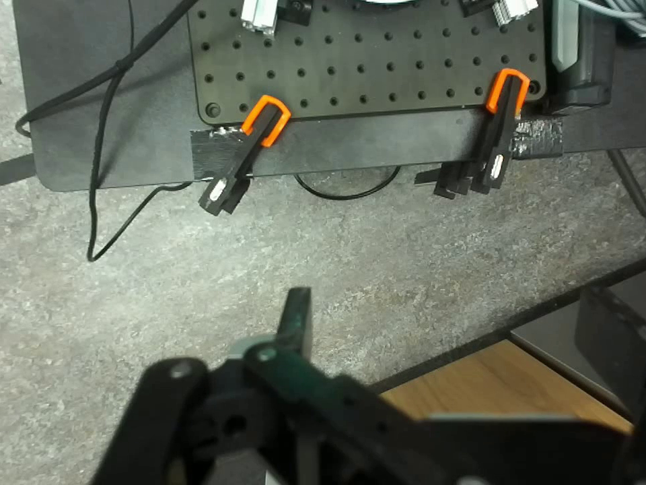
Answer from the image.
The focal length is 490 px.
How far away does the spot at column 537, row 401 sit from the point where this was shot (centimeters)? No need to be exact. 87cm.
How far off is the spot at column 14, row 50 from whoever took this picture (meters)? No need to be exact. 1.16m.
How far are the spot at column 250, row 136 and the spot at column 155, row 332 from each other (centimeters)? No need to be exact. 94cm.
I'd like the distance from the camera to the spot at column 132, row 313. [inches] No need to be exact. 48in.
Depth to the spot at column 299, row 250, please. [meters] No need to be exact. 1.23m.
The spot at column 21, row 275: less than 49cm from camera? No.
